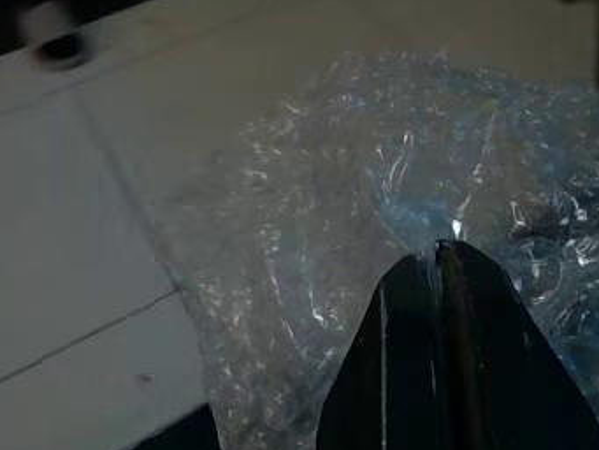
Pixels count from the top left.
Input: How far do you reckon the spot at pixel 338,102 is from the spot at pixel 360,354? Give it in inches.
Output: ~2.7 inches
Input: Between the spot at pixel 338,102 and the spot at pixel 360,354, which is nearer the lens?
Output: the spot at pixel 360,354
Input: Please give distance of the spot at pixel 410,348 from the spot at pixel 269,280. Give it in inches.
Output: ~2.1 inches
Input: whether the spot at pixel 429,447 is farther from the viewer than the spot at pixel 336,347
Answer yes or no.
Output: no
Input: In the actual world, the spot at pixel 411,64 is how far from the spot at pixel 336,347? Give it in inches.
Output: ~2.3 inches
Input: From the viewpoint of this shot, is the spot at pixel 410,348 under 4.4 inches away? Answer yes or no.
Output: yes
